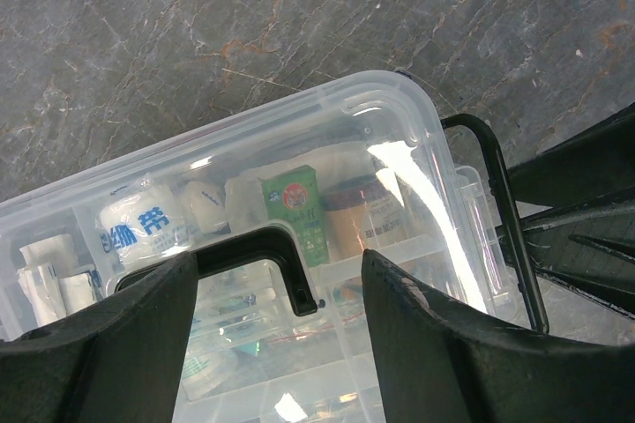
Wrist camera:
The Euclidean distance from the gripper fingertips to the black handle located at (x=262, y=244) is 0.9 cm.
